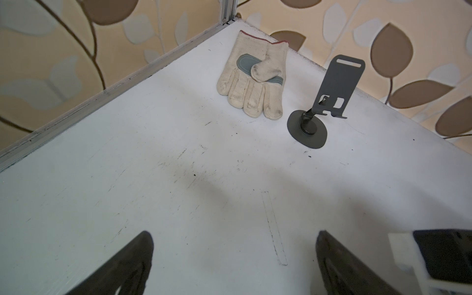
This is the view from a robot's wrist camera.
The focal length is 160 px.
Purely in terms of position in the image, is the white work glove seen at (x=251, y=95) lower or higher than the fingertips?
Higher.
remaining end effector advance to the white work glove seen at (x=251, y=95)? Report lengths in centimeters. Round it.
Approximately 26 centimeters.
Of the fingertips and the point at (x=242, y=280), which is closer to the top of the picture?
The fingertips.
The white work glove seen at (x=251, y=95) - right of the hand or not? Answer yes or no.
yes
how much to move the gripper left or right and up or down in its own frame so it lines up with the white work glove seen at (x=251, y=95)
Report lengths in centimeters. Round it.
Right 3 centimeters, up 3 centimeters.
